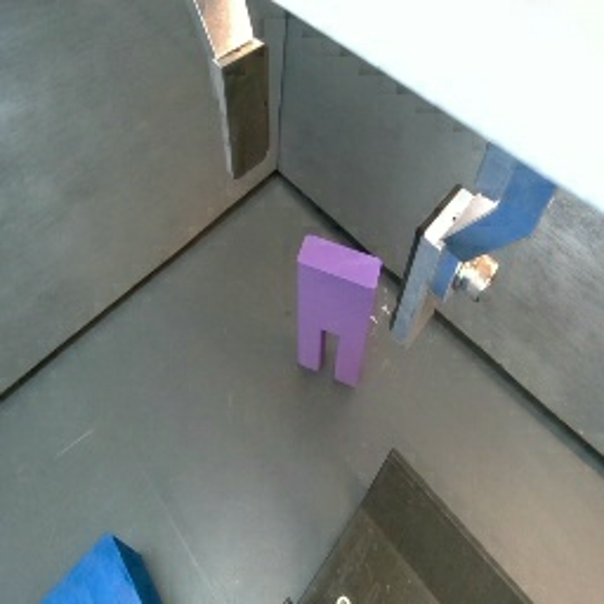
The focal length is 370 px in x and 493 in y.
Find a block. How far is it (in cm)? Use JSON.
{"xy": [336, 284], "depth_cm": 24.1}
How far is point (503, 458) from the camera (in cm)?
28.2
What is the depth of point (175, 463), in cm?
28.2
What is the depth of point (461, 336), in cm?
33.3
